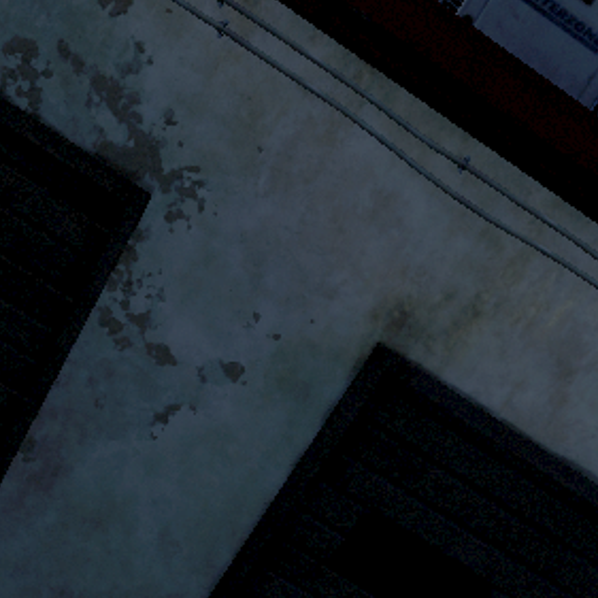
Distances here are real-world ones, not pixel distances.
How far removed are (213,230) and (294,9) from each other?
2.59 ft

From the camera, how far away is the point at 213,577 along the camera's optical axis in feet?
9.20

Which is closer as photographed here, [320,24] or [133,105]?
[320,24]

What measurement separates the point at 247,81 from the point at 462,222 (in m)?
0.91

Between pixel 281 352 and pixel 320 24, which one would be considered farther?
pixel 281 352

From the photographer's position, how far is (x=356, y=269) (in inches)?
102

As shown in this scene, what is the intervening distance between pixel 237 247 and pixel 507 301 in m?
1.03

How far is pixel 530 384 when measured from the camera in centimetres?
256

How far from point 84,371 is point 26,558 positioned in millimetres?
905

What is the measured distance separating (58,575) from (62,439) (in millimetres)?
634

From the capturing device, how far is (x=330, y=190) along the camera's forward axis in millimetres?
2587

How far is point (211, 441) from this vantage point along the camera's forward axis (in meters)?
2.74

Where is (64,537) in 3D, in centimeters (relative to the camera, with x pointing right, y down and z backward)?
(-101, 104, -287)

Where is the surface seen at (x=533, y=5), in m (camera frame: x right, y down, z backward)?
(1.08, -1.30, -3.32)

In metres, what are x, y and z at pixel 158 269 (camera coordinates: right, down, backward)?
(-0.53, -0.09, -2.69)

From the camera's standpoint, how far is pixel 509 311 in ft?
8.36

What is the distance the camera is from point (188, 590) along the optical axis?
2.83 metres

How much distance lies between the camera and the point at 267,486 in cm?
273

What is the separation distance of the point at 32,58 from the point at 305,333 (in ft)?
4.48

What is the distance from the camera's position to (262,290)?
8.71 ft
